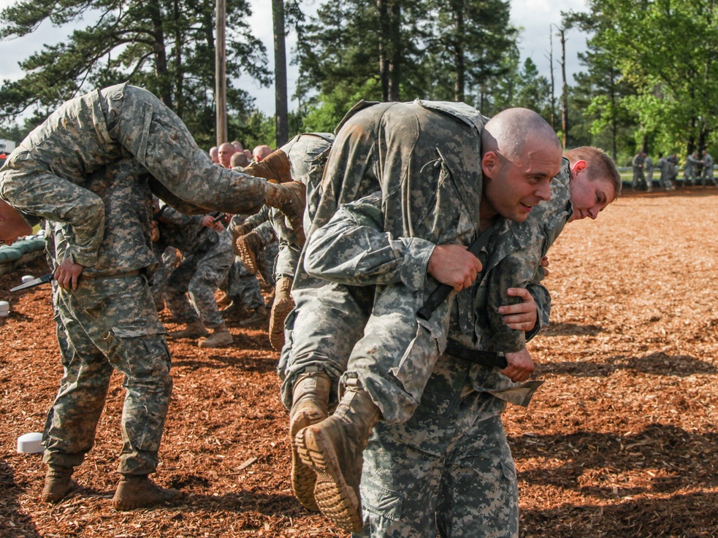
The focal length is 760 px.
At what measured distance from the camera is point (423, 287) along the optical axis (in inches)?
101

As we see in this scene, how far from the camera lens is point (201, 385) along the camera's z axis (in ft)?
22.7

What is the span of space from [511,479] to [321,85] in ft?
105

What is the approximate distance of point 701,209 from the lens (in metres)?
21.4

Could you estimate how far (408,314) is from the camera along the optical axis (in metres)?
2.53

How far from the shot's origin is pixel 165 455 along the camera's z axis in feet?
17.2

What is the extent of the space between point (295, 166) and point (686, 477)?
3.33m

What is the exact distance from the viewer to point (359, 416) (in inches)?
95.1

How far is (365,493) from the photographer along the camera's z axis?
293cm

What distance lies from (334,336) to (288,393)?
27 cm

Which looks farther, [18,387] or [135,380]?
[18,387]

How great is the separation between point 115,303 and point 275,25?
64.2 ft

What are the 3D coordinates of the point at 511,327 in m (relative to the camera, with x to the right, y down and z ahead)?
(0.56, 0.22, 2.80)

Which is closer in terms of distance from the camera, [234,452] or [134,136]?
[134,136]

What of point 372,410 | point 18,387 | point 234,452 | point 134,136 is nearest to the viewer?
point 372,410

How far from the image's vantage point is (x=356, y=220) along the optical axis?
2.68 meters

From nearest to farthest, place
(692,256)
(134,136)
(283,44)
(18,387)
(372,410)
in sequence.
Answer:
(372,410)
(134,136)
(18,387)
(692,256)
(283,44)

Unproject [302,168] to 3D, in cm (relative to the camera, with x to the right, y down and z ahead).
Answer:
(-41, -73, 553)

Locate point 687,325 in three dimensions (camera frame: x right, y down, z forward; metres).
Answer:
(3.51, 0.61, 8.14)

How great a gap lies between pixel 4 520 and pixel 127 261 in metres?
1.64

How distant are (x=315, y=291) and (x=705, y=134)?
3535 cm

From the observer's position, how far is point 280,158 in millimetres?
5546
